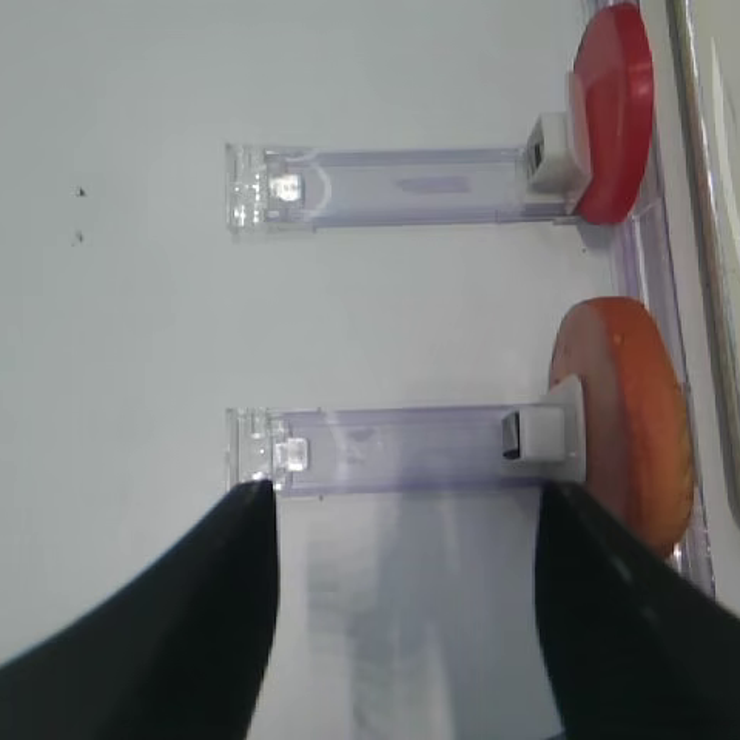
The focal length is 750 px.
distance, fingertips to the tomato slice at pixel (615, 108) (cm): 19.3
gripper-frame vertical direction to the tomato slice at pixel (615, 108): up
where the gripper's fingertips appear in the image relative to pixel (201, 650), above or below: above
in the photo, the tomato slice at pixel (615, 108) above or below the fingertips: above
